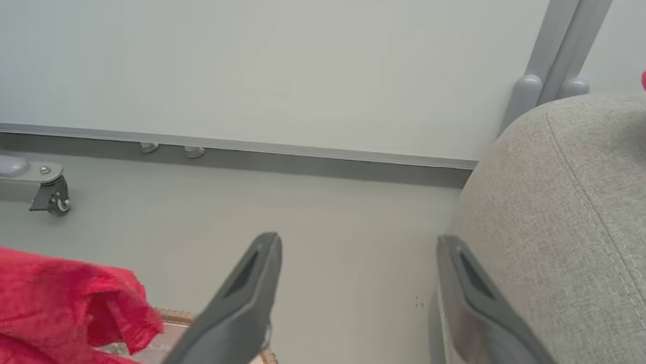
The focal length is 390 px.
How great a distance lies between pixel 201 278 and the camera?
0.605 meters

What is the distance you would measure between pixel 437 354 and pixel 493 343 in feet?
1.583

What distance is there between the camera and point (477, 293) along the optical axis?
0.272 ft

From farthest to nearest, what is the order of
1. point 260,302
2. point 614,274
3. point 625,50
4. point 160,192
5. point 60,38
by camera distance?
point 160,192 > point 60,38 > point 625,50 > point 614,274 > point 260,302

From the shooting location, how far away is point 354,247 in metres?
0.653

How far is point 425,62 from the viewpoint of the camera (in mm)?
608

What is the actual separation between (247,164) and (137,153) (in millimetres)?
242

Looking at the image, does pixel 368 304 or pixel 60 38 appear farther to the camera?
pixel 60 38

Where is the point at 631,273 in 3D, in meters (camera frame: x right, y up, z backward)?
(0.159, -0.045, -0.186)

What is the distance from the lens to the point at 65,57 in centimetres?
69.4

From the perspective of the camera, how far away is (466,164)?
2.295ft

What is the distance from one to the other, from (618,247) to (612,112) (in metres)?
0.137

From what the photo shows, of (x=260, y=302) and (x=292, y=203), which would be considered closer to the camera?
(x=260, y=302)

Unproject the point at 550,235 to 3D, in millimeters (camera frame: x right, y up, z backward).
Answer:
(145, -33, -240)

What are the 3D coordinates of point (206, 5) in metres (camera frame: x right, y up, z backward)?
(-0.166, 0.250, -0.612)

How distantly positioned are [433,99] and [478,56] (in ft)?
0.291

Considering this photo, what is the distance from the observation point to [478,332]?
7.5cm

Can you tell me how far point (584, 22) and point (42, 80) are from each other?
33.98 inches

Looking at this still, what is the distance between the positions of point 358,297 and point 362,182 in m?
0.278

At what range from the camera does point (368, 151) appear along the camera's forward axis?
0.713m

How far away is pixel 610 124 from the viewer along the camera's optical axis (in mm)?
276

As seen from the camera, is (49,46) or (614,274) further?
(49,46)

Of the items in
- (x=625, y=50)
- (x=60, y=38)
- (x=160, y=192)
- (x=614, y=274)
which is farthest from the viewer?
(x=160, y=192)
